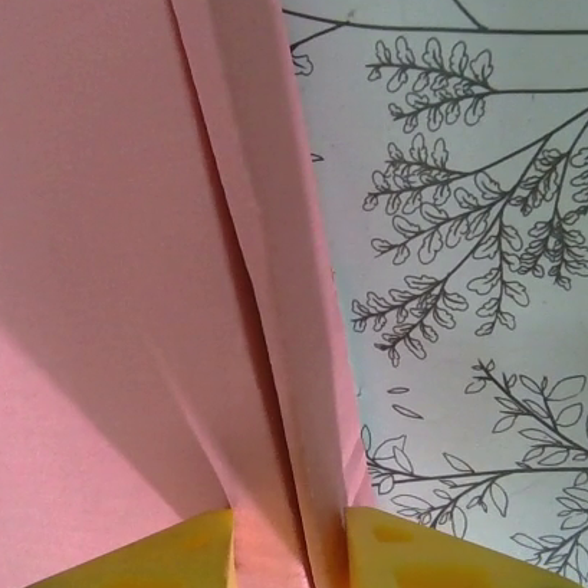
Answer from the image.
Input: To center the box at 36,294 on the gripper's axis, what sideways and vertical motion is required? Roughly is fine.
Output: It's 5 cm to the left and 3 cm up in the gripper's frame.
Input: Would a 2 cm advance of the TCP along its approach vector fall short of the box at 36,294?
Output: Yes
